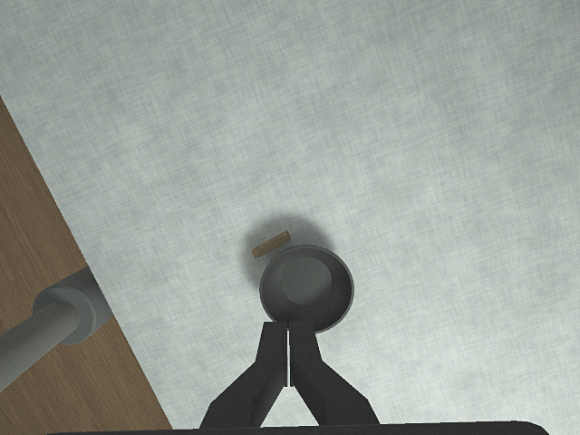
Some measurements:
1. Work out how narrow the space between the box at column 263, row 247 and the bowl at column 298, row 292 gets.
~0.009m
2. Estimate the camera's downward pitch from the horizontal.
~79 degrees
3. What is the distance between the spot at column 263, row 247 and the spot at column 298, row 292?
~0.084m
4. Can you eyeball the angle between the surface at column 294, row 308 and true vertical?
~51 degrees
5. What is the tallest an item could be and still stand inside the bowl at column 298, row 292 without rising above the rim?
~0.033m
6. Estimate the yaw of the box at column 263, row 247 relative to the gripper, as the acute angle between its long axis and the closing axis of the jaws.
~29 degrees
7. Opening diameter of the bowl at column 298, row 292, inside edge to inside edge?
~0.115m
